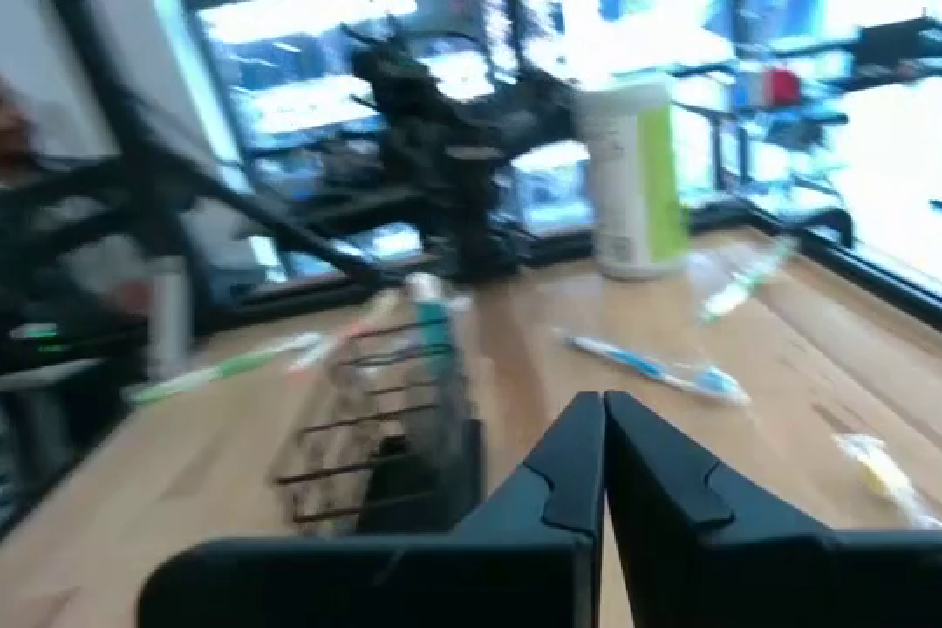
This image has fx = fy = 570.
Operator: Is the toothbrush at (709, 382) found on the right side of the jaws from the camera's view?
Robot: yes
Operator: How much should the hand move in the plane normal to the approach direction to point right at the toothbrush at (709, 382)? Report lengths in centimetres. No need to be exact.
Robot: right: 10 cm, down: 14 cm
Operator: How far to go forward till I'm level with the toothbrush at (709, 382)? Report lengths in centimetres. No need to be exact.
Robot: 27 cm
